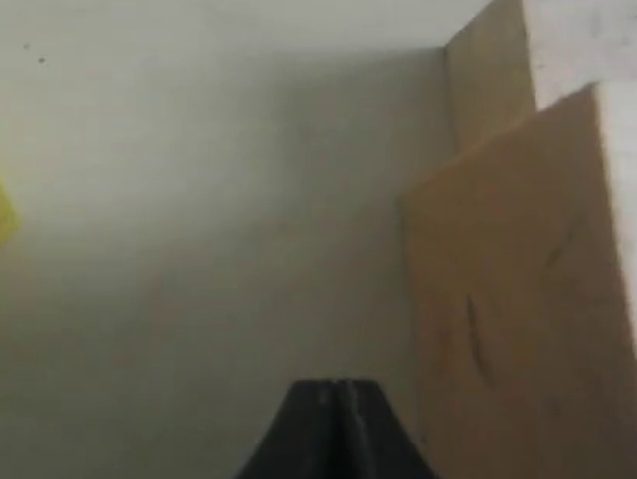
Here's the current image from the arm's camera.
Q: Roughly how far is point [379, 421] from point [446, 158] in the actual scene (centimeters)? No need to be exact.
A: Estimated: 11 centimetres.
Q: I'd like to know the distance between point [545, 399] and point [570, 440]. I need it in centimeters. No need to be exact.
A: I get 1 centimetre.
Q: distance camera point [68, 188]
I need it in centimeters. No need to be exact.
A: Somewhere near 17 centimetres.
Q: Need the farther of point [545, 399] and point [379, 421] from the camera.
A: Point [545, 399] is more distant.
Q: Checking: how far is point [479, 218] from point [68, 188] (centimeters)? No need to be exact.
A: Around 9 centimetres.
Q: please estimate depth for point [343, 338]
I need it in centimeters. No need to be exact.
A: Point [343, 338] sits about 18 centimetres away.
